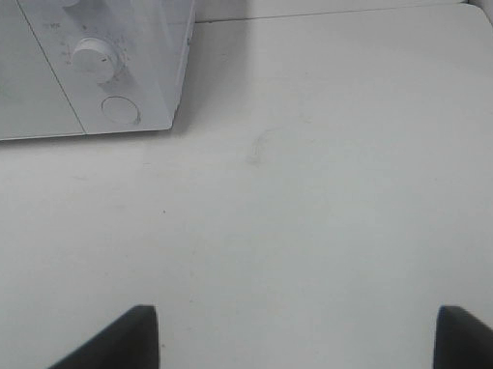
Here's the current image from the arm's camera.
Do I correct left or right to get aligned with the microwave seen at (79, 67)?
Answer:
left
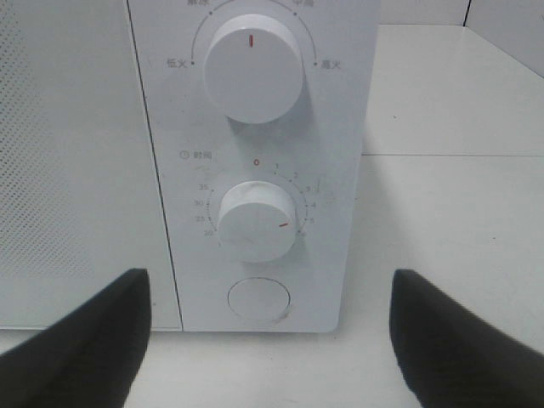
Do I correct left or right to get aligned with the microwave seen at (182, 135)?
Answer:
left
